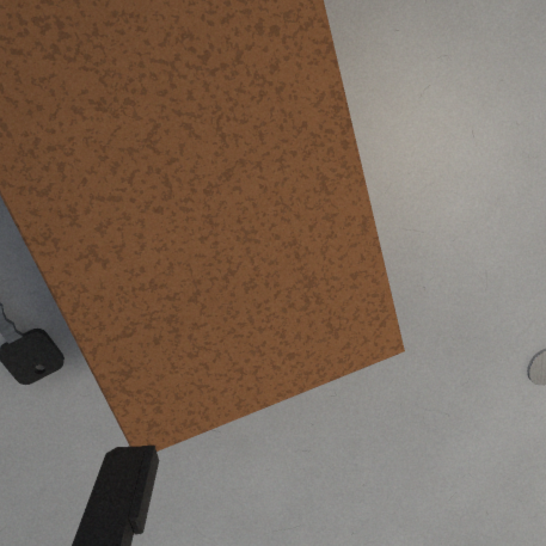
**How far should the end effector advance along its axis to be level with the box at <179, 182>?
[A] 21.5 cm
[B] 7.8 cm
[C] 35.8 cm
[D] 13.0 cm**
[B] 7.8 cm

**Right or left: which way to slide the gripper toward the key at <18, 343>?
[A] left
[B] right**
[A] left

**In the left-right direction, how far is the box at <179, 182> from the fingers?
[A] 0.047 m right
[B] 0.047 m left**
[B] 0.047 m left

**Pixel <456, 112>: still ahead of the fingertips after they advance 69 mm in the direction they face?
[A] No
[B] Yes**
[B] Yes

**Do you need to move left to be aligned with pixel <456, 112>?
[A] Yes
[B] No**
[B] No

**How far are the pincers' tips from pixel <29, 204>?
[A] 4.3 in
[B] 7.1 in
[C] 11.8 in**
[A] 4.3 in

